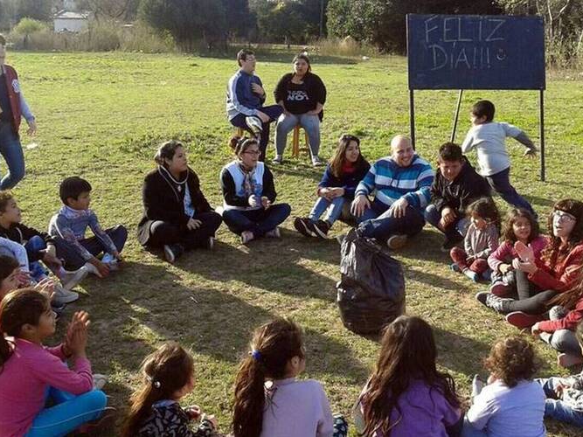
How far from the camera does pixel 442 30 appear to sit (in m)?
8.16

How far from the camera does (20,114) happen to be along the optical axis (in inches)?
274

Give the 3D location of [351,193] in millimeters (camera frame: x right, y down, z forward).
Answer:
(616, -254, 6844)

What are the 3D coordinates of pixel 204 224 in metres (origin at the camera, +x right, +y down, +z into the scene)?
(-0.81, 0.05, 6.32)

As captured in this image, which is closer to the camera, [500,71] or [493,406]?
[493,406]

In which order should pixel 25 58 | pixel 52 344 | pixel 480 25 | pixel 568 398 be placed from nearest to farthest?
pixel 568 398
pixel 52 344
pixel 480 25
pixel 25 58

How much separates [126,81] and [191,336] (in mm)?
17310

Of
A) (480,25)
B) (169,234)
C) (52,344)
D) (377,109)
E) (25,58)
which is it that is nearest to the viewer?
(52,344)

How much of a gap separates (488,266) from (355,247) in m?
1.52

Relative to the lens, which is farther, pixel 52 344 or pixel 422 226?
pixel 422 226

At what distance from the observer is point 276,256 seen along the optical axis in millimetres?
6270

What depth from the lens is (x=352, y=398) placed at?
3.93m

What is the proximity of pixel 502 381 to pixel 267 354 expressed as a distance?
1152mm

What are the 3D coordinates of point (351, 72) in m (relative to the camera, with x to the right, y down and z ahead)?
(2.21, -5.36, 24.52)

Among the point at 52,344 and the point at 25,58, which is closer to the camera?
the point at 52,344

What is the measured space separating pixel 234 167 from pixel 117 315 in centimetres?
212

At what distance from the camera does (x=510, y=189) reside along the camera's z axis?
7.06 meters

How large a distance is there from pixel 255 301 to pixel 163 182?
1598mm

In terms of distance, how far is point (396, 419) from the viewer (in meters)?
3.01

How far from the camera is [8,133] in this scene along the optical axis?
693 cm

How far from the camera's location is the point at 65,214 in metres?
5.75

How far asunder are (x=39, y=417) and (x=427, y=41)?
6427 mm

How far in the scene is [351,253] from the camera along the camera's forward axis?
4602mm
